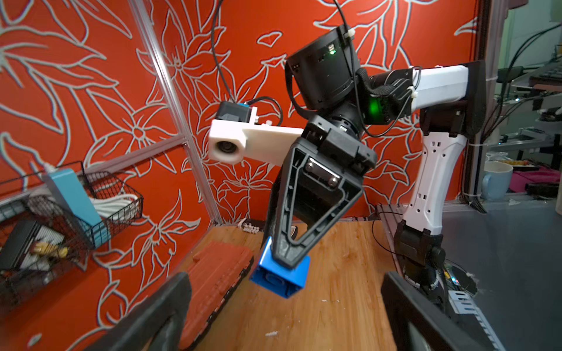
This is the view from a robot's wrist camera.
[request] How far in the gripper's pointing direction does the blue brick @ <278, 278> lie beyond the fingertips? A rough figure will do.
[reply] Something like 2 cm.
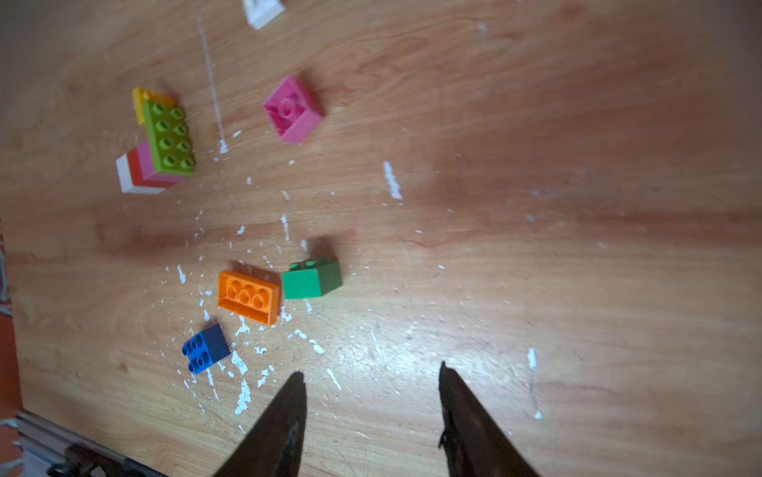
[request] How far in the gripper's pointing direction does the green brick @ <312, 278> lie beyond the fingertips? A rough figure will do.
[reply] Something like 9 cm.
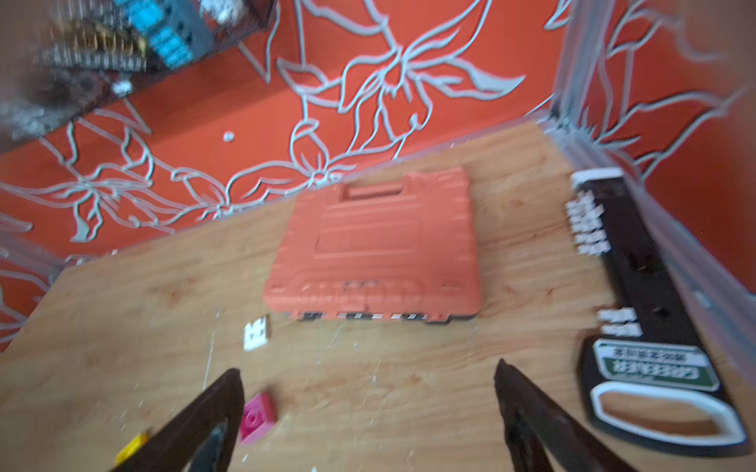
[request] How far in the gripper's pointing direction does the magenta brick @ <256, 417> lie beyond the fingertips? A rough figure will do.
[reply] Something like 11 cm.
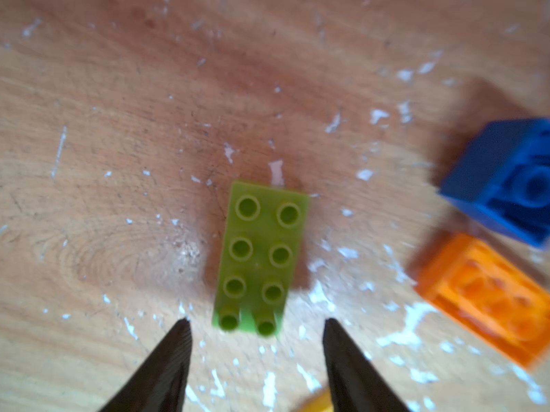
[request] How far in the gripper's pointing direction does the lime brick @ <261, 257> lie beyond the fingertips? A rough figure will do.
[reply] Something like 1 cm.
